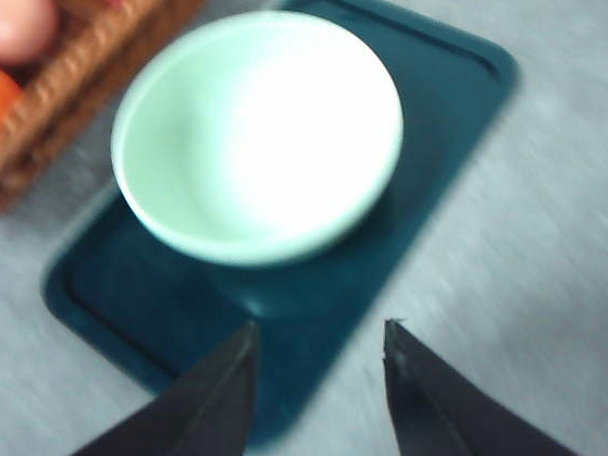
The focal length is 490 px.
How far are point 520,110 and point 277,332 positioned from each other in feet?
0.606

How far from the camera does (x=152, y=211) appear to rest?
228mm

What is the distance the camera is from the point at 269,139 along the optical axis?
277 millimetres

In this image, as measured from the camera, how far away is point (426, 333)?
0.241 meters

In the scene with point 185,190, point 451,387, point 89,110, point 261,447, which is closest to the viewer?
point 451,387

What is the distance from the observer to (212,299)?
260mm

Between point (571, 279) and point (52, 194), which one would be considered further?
point (52, 194)

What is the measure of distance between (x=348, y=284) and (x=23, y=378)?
0.577ft

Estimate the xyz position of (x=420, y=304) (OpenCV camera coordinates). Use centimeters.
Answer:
(5.9, 3.8, 24.7)

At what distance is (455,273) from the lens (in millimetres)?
250

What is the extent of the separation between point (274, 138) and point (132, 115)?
7.6cm

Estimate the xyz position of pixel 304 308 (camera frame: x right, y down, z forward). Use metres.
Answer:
(0.000, 0.041, 0.251)

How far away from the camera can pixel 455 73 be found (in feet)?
0.951

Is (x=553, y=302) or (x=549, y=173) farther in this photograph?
(x=549, y=173)

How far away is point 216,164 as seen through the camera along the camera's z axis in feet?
0.901

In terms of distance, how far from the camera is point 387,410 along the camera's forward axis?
0.758 feet

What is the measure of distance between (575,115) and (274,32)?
6.81 inches

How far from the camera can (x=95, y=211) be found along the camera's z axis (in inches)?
11.61

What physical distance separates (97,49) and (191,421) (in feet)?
0.810

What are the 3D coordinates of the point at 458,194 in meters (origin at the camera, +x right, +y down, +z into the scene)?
(0.084, -0.018, 0.265)

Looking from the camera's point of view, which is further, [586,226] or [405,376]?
[586,226]

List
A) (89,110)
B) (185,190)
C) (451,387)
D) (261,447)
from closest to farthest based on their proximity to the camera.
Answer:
(451,387), (261,447), (185,190), (89,110)

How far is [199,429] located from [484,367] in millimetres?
186
